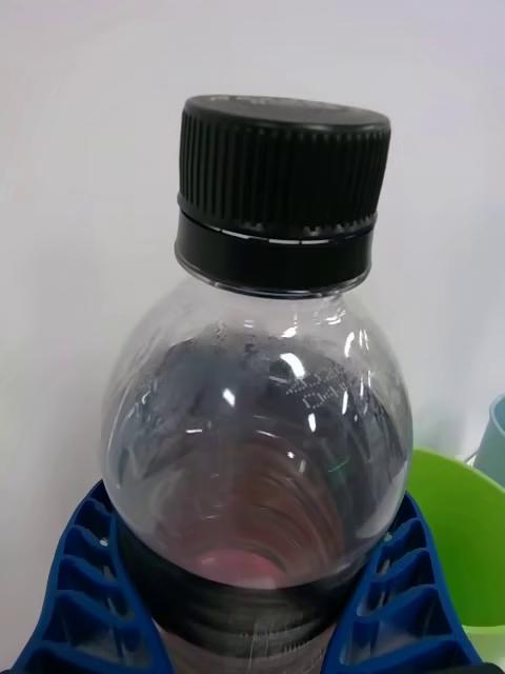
Measured point to point, the surface at 127,238 and the surface at 399,207 are 201 millimeters apart.
Comparing the surface at 416,118 with the surface at 360,81, the object at greater depth is the surface at 416,118.
The depth of the surface at 127,238 is 211 millimeters.
The surface at 401,189 is at a depth of 298 millimeters.
The distance of the surface at 482,50 from the surface at 470,55 is about 15 millimeters.
